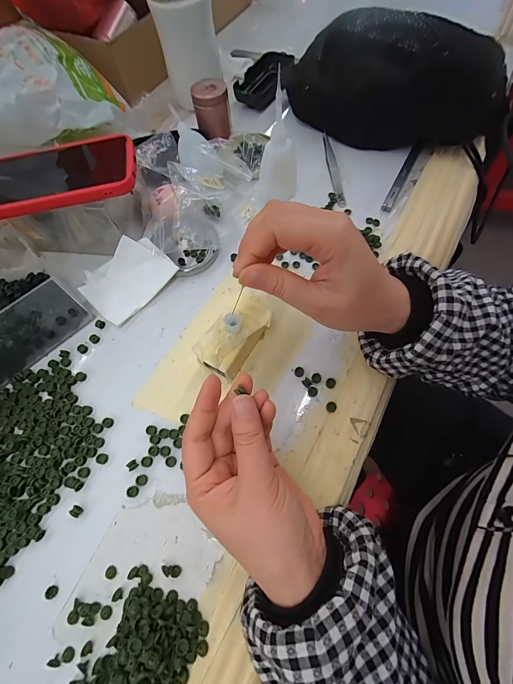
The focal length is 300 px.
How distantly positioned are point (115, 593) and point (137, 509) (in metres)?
0.054

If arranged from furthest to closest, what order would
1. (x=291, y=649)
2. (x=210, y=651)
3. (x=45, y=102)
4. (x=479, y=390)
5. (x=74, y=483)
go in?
(x=45, y=102) > (x=479, y=390) > (x=74, y=483) > (x=210, y=651) > (x=291, y=649)

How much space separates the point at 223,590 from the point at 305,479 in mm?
96

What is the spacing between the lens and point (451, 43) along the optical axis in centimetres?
29.9

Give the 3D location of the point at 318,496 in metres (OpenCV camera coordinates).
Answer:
(0.049, 0.122, 0.240)

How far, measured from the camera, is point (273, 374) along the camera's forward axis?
28.3cm

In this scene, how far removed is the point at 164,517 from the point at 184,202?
0.298 m

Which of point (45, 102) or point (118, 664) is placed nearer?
point (118, 664)

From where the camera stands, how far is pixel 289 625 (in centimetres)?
16.3

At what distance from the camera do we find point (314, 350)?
0.946ft

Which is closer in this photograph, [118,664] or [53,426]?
[118,664]

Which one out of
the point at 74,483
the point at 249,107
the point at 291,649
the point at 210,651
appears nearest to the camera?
the point at 291,649

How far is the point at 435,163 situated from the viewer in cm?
36.8

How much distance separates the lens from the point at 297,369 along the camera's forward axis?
10.94 inches

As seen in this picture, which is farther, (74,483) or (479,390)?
(479,390)

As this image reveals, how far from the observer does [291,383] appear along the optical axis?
0.279m

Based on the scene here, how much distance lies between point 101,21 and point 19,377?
496 mm

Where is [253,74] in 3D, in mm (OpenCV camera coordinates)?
(-4, -413, 467)

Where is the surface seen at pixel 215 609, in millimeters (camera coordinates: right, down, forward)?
(-29, 187, 212)

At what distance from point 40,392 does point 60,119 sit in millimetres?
304

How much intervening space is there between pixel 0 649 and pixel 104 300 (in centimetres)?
28.3

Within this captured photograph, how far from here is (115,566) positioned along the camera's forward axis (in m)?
0.229

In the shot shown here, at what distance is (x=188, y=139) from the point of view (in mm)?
374
